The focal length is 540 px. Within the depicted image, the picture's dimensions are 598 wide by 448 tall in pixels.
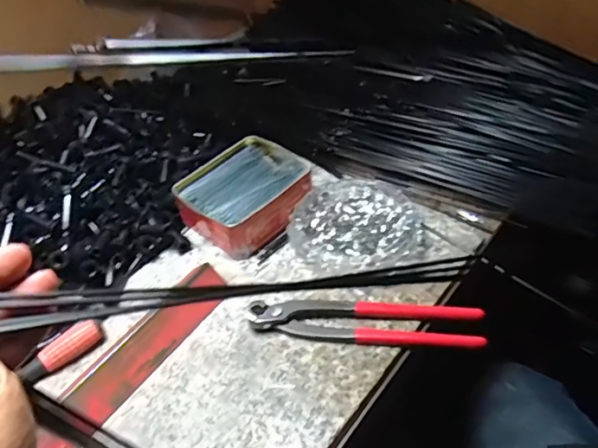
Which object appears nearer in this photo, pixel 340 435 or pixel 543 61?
pixel 340 435

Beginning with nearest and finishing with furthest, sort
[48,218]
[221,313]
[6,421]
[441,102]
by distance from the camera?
[6,421] < [221,313] < [48,218] < [441,102]

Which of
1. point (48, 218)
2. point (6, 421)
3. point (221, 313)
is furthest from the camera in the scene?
point (48, 218)

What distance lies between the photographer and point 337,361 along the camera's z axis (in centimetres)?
44.6

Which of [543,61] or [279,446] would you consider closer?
[279,446]

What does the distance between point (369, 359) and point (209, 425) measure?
0.140 metres

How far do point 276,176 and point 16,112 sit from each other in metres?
0.388

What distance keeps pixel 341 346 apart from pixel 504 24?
0.504m

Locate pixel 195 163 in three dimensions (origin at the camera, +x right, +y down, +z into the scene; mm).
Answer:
(-121, -71, 621)

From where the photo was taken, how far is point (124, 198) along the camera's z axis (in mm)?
563

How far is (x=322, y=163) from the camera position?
0.637 meters

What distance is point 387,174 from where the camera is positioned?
62.9cm

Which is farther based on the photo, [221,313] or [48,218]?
[48,218]

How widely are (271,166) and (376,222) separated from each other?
147mm

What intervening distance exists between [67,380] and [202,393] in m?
0.122

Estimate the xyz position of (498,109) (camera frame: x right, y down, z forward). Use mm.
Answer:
(244, -140, 658)

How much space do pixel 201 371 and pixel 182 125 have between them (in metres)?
0.395

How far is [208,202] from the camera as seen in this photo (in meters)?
0.557

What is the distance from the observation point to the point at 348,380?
17.15 inches

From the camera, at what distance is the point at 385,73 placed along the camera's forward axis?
2.409 feet

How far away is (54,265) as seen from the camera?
511mm

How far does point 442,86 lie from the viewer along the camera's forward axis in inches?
27.51

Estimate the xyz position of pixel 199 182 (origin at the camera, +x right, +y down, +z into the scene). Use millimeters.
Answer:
(-107, -45, 571)
